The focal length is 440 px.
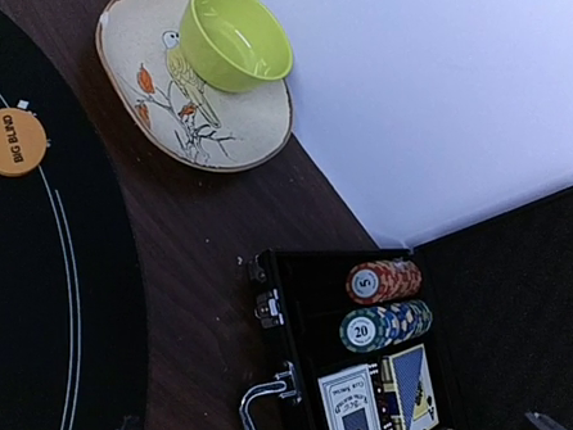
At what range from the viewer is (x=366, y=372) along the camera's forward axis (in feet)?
1.16

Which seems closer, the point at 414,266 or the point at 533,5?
the point at 533,5

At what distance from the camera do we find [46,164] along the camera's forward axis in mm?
258

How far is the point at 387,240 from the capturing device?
48.4cm

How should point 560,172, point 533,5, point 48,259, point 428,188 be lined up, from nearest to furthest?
point 48,259 < point 533,5 < point 560,172 < point 428,188

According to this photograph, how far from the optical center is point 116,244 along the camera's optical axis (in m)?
0.28

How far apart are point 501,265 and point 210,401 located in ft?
1.00

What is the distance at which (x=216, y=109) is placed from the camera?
1.229ft

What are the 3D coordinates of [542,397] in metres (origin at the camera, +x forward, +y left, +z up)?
(0.355, -0.252, -0.184)

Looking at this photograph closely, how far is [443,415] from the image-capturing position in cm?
40.3

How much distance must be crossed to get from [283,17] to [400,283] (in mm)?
284

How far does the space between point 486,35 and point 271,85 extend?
21.0 cm

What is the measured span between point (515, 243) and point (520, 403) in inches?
6.60

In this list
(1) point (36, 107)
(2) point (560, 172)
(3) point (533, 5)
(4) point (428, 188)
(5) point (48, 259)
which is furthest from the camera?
(4) point (428, 188)

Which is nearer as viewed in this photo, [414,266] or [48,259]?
[48,259]

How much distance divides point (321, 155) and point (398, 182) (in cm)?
8.7

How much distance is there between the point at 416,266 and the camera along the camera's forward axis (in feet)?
1.45

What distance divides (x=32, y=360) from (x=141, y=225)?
0.401 feet

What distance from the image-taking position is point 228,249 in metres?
0.34

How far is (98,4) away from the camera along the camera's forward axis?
33.3cm

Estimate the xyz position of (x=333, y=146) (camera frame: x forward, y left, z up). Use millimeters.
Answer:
(452, -49, 71)

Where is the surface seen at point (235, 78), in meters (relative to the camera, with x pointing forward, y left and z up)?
(0.345, 0.043, 0.111)

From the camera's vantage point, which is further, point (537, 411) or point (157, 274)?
point (537, 411)
